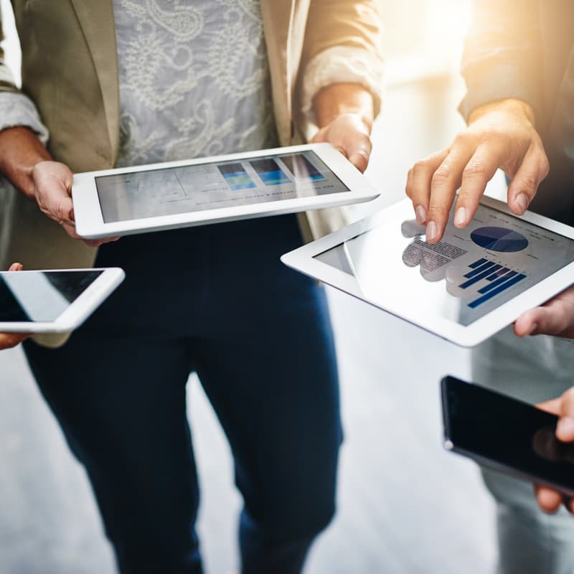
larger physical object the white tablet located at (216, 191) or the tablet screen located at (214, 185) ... The white tablet.
